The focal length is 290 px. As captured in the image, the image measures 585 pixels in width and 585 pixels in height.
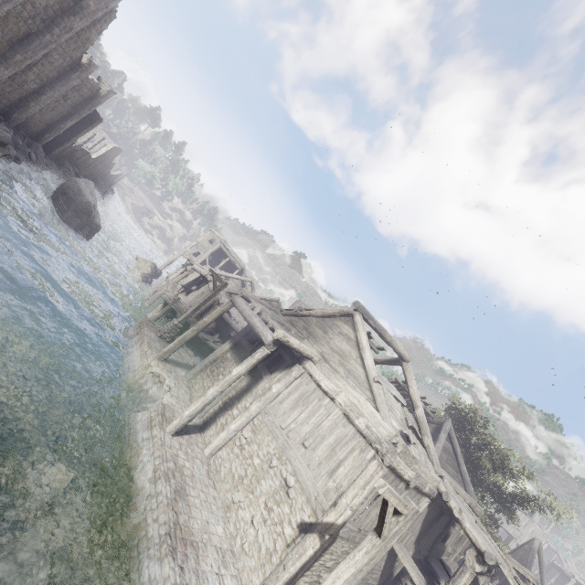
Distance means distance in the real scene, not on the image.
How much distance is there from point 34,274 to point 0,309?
462 centimetres

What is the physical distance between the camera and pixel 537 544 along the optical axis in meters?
28.0

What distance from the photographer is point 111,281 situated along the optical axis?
22.6 metres

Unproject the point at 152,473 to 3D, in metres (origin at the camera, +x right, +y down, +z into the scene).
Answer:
(-4.12, 5.33, 8.59)

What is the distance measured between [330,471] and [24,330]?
11.5m

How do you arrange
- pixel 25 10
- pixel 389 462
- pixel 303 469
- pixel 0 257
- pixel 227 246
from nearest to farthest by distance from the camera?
pixel 389 462, pixel 303 469, pixel 0 257, pixel 25 10, pixel 227 246

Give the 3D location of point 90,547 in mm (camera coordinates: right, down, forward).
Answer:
(-4538, 5732, 6586)

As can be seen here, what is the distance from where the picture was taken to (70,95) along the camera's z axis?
87.0ft

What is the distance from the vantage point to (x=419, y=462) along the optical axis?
991 cm

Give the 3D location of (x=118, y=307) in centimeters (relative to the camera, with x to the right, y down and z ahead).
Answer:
(-1161, 101, 1950)

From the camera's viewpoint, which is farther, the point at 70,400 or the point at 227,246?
the point at 227,246

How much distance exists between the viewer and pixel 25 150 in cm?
2580

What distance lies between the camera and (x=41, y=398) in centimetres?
866

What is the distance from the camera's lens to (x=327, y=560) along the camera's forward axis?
9039 millimetres

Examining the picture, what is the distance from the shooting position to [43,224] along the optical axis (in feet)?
63.9

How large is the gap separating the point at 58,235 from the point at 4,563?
20.6m

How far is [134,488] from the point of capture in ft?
29.0

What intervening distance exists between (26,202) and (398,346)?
25.3 meters

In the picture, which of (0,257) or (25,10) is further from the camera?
(25,10)

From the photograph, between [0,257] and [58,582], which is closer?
[58,582]

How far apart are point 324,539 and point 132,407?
837cm

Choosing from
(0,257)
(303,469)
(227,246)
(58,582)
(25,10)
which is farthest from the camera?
(227,246)

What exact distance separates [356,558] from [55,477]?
7180 mm
